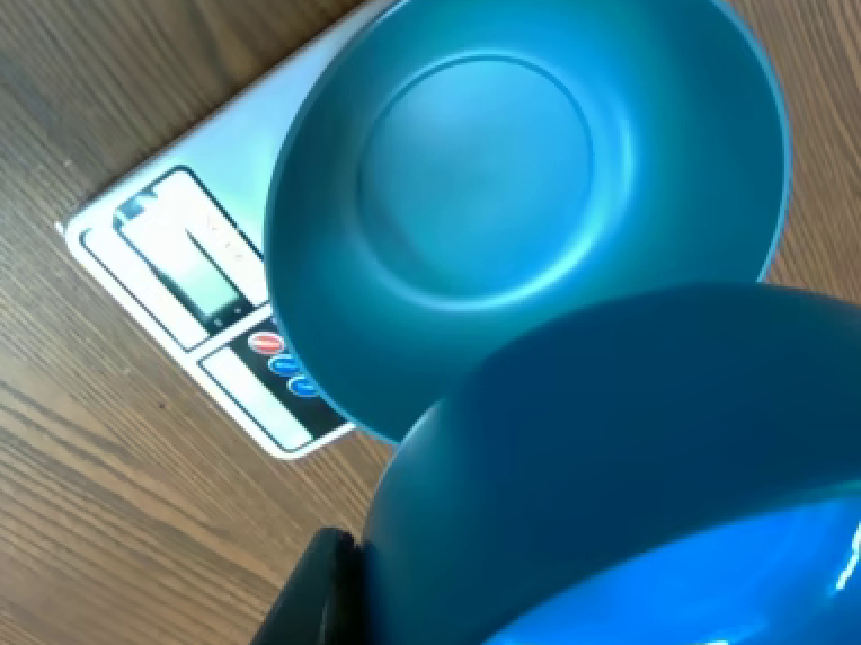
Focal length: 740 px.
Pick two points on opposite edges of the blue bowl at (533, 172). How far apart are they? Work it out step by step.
True size ≈ 15.8 cm
Edges: (269, 274), (763, 54)
Apparent size = √((763 − 269)² + (274 − 54)²) = 541 px
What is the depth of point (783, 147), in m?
0.22
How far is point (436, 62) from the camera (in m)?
0.25
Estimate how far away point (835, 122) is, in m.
0.34
